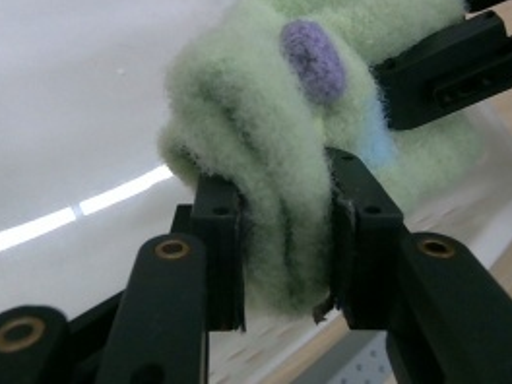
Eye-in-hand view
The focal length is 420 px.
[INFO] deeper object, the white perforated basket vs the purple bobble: The white perforated basket
